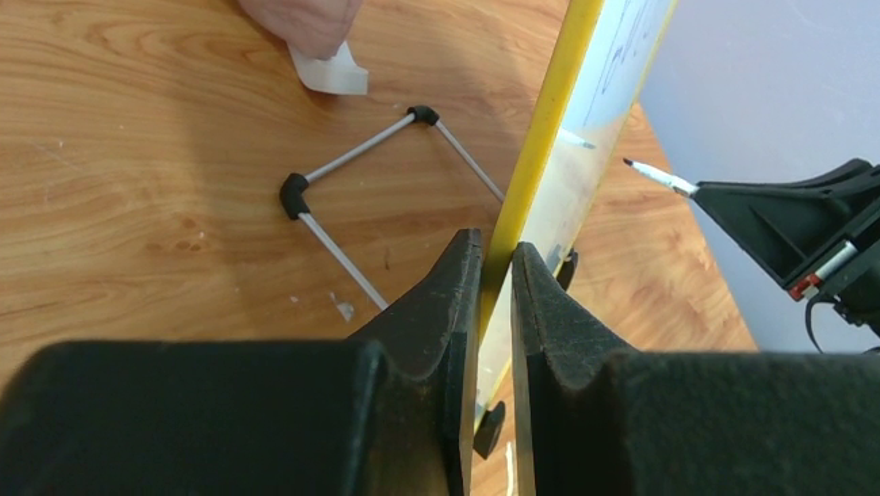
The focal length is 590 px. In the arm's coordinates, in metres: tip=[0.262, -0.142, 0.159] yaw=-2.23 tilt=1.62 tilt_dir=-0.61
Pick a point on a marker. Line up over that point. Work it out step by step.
Marker: pixel (666, 178)
Spot straight below the gripper: (496, 249)
Offset right in the image ≈ 0.207 m
Offset up in the image ≈ 0.198 m
Image right, in the arm's axes = (cos(yaw), sin(yaw)) = (cos(-2.23), sin(-2.23)) = (-0.612, -0.790)
Image up, in the arm's axes = (-sin(yaw), cos(yaw)) = (0.790, -0.612)
Move = offset right · image right + offset up · image up = 0.207 · (-0.612, -0.790) + 0.198 · (0.790, -0.612) = (0.030, -0.285) m
Goal = tip + move = (0.262, -0.142) + (0.030, -0.285) = (0.292, -0.427) m
Length of the move = √(0.030² + (-0.285)²) = 0.287 m
Lined up before the move (within 0.02 m)? 0.287 ≥ 0.02, so no
